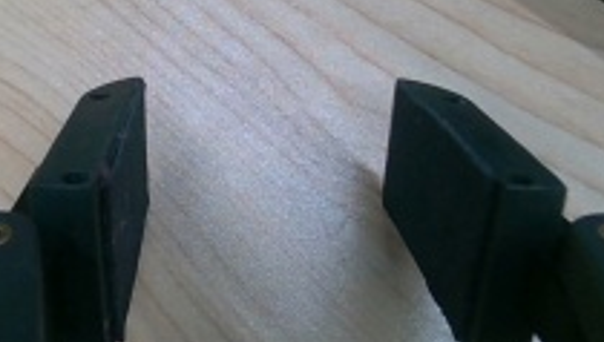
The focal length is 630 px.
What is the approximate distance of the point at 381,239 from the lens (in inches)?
4.33

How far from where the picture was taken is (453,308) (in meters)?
0.081

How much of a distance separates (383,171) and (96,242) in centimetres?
5.8

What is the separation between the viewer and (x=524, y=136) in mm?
122

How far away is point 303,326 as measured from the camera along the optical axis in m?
0.102

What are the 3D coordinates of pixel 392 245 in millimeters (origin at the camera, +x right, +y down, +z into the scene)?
(15, 12, 110)

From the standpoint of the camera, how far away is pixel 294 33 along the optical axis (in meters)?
0.126

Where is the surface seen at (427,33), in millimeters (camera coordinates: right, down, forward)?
(25, -28, 129)

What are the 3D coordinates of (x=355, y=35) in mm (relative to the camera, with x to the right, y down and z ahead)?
(10, -27, 127)

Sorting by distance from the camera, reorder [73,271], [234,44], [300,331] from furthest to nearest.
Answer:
[234,44] > [300,331] > [73,271]

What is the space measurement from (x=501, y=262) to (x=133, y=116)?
49mm

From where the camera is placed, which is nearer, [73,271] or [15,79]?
[73,271]

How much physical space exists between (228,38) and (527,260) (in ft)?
0.238

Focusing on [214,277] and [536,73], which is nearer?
[214,277]

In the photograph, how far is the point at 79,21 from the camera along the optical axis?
0.396 ft

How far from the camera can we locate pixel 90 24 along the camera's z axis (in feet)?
0.396

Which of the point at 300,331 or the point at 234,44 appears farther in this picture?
the point at 234,44

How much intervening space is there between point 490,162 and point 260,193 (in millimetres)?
46

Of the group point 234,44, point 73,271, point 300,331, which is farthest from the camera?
point 234,44

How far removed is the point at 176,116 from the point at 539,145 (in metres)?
0.067

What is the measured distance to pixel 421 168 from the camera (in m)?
0.088

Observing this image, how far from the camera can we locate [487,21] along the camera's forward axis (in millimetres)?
132

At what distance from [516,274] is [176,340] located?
2.03 inches
